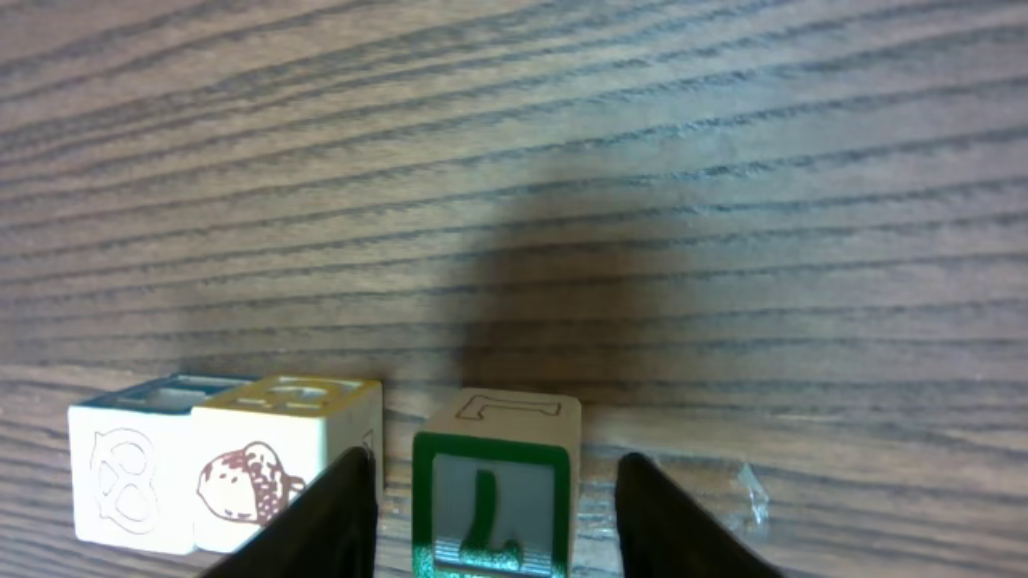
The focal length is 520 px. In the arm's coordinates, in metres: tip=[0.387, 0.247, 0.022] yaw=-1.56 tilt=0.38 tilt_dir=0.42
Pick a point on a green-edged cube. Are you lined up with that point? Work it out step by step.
Green-edged cube: at (493, 488)
Spot straight below the gripper: (508, 478)
Gap right in the picture ~ -0.002 m
Gap up in the picture ~ -0.001 m
Picture right, in the arm's axes = (cos(yaw), sin(yaw)) = (cos(-1.56), sin(-1.56)) = (0.011, -1.000)
Picture up, in the arm's axes = (-sin(yaw), cos(yaw)) = (1.000, 0.011)
Move = gap right * picture right + gap up * picture up = -0.002 * (0.011, -1.000) + (-0.001) * (1.000, 0.011) = (-0.001, 0.002) m
Target = tip + move = (0.387, 0.247) + (-0.001, 0.002) = (0.386, 0.249) m
Distance to move = sqrt((-0.001)**2 + 0.002**2) = 0.002 m
Lined up (within 0.02 m)? 0.002 < 0.02, so yes
